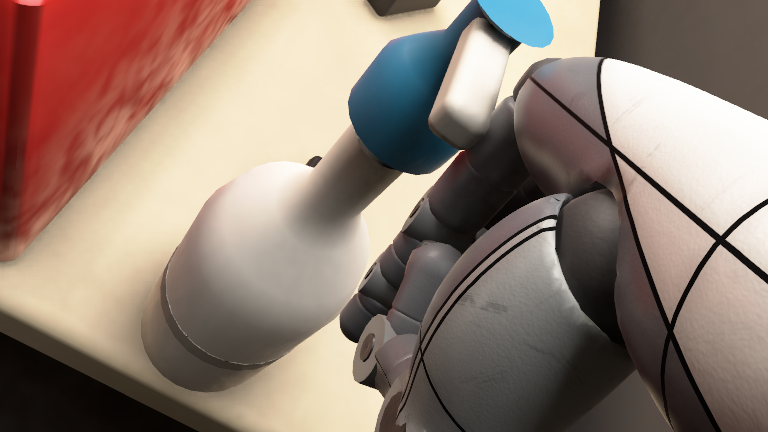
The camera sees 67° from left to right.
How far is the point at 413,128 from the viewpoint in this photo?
0.608 feet

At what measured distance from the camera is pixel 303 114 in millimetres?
529

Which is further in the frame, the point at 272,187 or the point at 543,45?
the point at 272,187

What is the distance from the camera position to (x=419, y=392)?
102mm

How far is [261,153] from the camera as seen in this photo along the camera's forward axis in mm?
484

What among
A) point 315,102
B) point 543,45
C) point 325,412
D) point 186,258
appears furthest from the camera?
point 315,102

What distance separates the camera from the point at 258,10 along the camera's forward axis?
1.838 feet

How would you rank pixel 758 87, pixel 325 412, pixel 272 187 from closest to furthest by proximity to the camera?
pixel 272 187 < pixel 325 412 < pixel 758 87

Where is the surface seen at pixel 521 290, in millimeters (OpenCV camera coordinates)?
(20, 11, 85)

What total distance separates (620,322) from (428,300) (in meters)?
0.069

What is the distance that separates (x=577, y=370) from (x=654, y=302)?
21mm

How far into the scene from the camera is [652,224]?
0.073 metres

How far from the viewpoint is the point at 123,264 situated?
1.256ft

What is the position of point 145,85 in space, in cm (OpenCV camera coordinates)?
(-15.6, -8.5, 37.8)

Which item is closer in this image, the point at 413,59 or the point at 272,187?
the point at 413,59

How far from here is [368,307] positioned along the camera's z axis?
0.588 feet

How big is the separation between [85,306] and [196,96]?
0.196 meters

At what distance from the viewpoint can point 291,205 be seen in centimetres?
24.9

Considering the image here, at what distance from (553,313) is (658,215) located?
0.020m

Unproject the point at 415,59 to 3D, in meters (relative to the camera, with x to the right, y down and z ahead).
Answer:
(0.010, -0.049, 0.182)

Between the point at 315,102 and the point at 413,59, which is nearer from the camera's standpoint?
the point at 413,59

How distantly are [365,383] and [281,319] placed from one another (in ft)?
0.438

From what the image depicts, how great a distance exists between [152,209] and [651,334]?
0.395 meters
